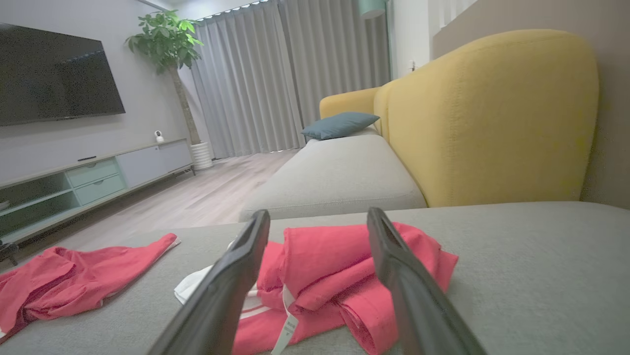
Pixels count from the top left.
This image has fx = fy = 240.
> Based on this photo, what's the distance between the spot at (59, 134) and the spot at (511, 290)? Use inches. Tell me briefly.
As the crow flies, the spot at (59, 134) to the spot at (511, 290) is 120.7 in.
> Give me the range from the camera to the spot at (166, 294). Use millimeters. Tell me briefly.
The estimated depth of the spot at (166, 294) from the camera is 330 mm.
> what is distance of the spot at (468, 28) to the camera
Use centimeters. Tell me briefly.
The camera is separated from the spot at (468, 28) by 102.9 cm.
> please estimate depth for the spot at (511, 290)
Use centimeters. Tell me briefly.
From where the picture was taken, the spot at (511, 290) is about 24.2 cm away.
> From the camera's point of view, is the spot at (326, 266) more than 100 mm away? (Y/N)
Y
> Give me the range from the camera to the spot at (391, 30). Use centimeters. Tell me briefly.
Relative to the camera, the spot at (391, 30) sits at a depth of 300.4 cm.
